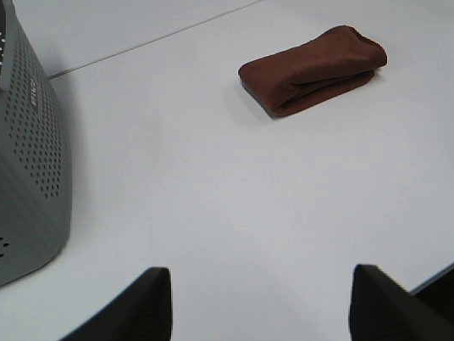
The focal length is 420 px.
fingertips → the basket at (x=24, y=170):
0.338 m.
